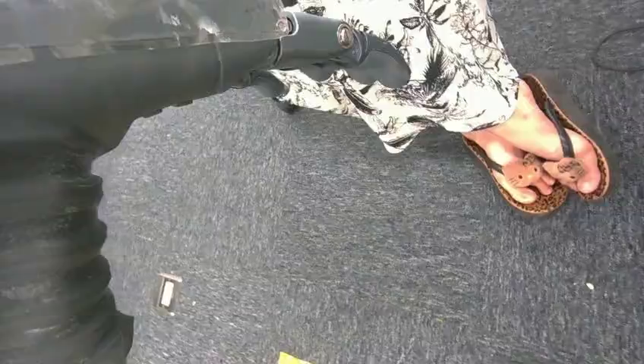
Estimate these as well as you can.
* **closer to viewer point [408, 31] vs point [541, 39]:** Point [408, 31].
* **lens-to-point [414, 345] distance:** 54.8 centimeters.
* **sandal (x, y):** [521, 175]
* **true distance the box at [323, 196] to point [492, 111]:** Box not found.
